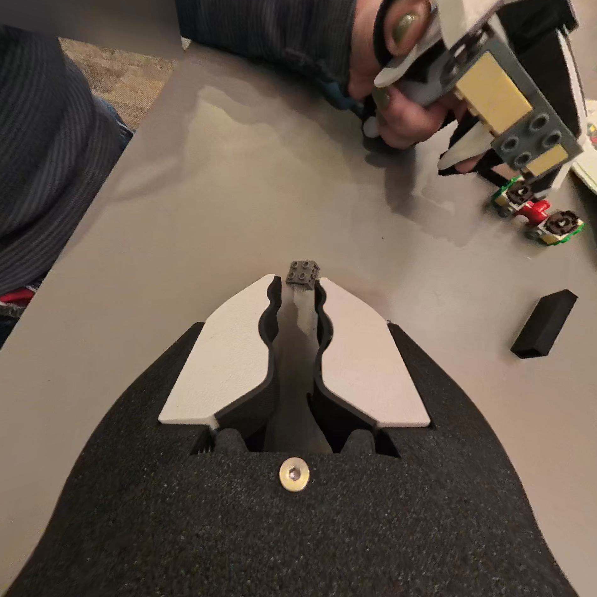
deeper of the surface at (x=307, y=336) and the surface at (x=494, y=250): the surface at (x=494, y=250)
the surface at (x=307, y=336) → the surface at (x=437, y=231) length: 12 cm
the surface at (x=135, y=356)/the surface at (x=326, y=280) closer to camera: the surface at (x=326, y=280)
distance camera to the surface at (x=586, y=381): 15 cm
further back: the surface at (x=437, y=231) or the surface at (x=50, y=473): the surface at (x=437, y=231)
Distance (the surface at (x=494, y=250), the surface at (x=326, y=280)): 14 cm
